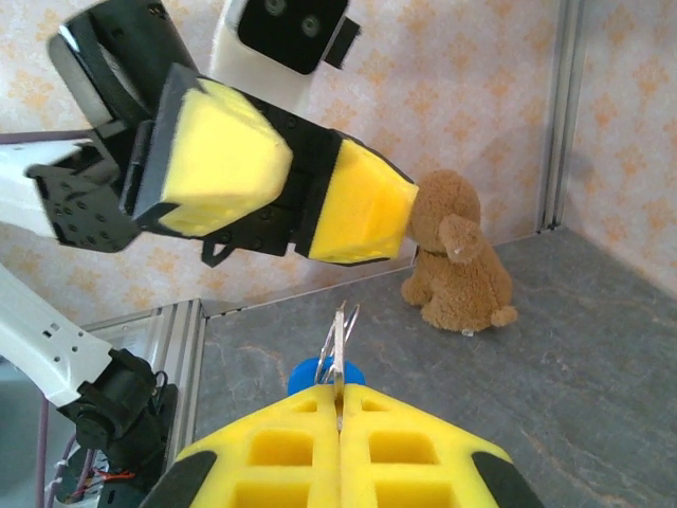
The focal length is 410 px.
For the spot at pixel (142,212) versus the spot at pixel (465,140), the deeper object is the spot at pixel (465,140).
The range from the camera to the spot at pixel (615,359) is 53 centimetres.
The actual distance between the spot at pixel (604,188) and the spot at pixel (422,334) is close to 42 centimetres.
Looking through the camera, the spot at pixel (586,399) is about 49 centimetres away.
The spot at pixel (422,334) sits 62 centimetres from the camera.
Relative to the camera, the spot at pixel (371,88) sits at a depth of 67 centimetres.
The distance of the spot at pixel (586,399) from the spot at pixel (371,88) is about 54 centimetres.
